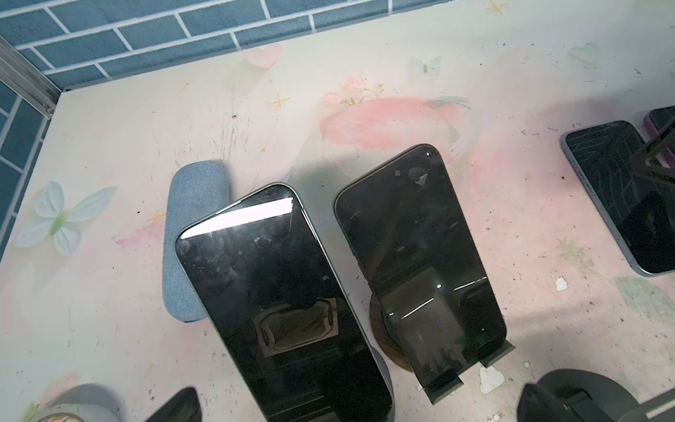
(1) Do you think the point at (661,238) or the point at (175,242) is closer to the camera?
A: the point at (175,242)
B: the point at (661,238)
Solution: A: the point at (175,242)
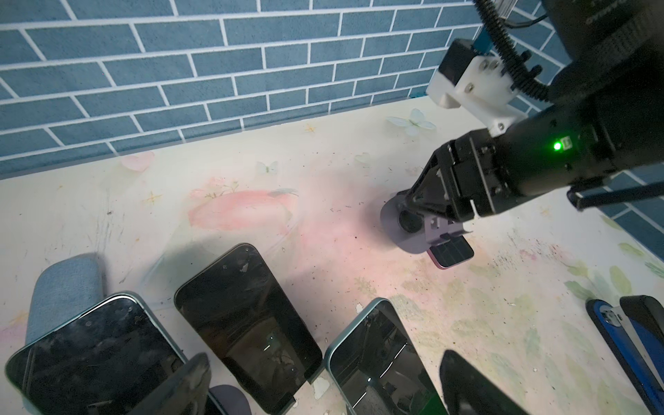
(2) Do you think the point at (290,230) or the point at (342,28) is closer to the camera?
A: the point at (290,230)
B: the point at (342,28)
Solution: A: the point at (290,230)
